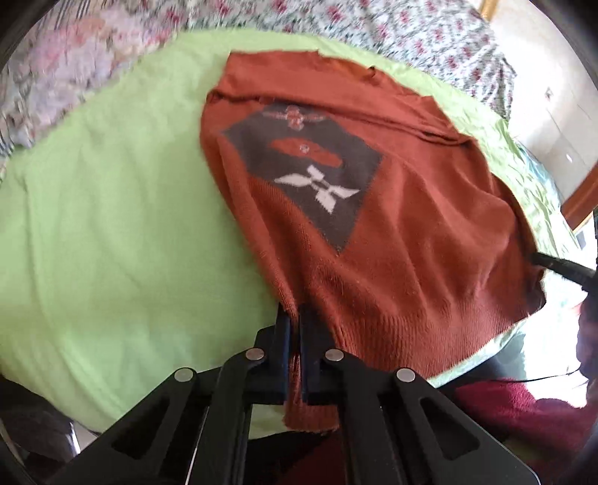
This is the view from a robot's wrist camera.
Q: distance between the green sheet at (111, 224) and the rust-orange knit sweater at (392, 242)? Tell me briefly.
Somewhere around 25.0 cm.
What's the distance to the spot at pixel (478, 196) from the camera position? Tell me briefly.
Maybe 25.1 cm.
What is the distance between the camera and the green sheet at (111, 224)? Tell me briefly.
Depth: 16.6 cm.
